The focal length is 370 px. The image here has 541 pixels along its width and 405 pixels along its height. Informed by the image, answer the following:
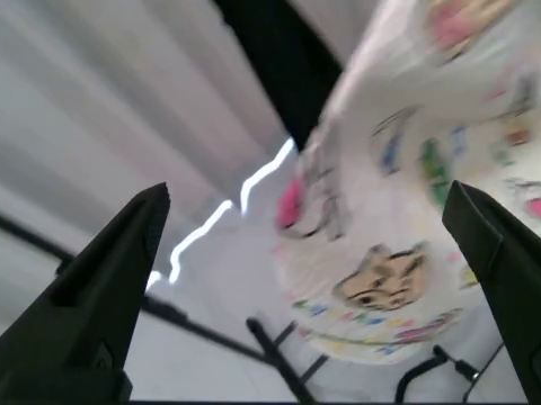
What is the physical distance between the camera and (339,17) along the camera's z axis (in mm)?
1431

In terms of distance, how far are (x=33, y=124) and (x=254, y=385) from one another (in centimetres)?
100.0

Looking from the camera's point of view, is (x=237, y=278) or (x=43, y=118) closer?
(x=43, y=118)

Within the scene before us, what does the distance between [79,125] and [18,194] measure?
0.913 ft

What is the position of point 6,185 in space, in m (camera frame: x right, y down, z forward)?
(-0.780, -0.052, 1.089)

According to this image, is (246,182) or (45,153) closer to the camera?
(45,153)

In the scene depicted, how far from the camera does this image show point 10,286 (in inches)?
48.38

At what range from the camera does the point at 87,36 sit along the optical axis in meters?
1.021

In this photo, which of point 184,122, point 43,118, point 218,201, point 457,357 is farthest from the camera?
point 218,201

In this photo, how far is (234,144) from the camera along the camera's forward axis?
1497 mm

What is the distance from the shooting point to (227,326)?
1.256 meters

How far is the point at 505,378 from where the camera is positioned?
619 millimetres

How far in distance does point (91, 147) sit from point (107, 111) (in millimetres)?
129

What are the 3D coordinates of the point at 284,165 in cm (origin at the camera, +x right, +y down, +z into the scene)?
(6.4, -15.5, 155.8)

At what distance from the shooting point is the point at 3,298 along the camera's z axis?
122.2 centimetres

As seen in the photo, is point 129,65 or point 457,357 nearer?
point 457,357

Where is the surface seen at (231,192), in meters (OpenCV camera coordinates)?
(-0.164, -0.041, 1.597)

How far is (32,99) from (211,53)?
55.3cm

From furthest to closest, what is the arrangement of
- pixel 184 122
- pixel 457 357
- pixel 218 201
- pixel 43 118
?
pixel 218 201
pixel 184 122
pixel 43 118
pixel 457 357

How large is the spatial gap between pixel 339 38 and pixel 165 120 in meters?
0.784

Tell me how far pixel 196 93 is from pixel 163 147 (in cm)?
22.6

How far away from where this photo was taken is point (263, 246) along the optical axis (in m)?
1.376

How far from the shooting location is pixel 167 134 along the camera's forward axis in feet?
4.282
